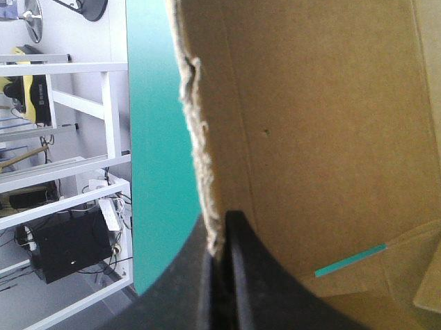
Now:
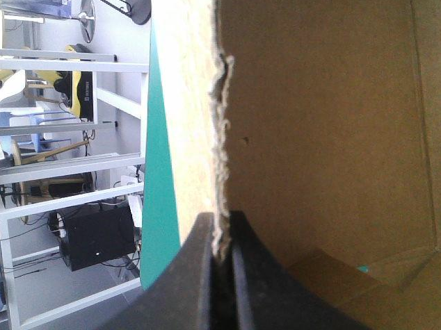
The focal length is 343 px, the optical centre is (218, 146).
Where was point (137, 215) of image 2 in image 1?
[110, 218]
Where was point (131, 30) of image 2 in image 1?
[85, 28]
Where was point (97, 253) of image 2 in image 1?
[72, 262]
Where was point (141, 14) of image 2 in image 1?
[93, 10]
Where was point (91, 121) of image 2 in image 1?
[49, 125]
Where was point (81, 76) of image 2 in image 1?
[32, 79]
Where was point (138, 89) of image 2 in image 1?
[98, 88]
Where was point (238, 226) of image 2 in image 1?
on the gripper
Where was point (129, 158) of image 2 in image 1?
[95, 161]
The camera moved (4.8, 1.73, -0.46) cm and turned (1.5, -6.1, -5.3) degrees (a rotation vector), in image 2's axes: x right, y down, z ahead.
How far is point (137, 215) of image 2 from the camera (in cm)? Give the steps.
In image 1: (110, 218)
Lens distortion: small
With the camera's turn undone = (110, 218) rotated by (-1.5, 6.1, 5.3) degrees = (142, 217)
Disparity in x = 142 − 137 = 5 px, too small to triangulate
Depth ≈ 273.0 cm
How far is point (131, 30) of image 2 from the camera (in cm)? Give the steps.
In image 1: (85, 28)
Lens distortion: small
With the camera's turn undone = (85, 28) rotated by (-1.5, 6.1, 5.3) degrees = (137, 32)
Disparity in x = 137 − 131 = 6 px, too small to triangulate
Depth ≈ 304.0 cm
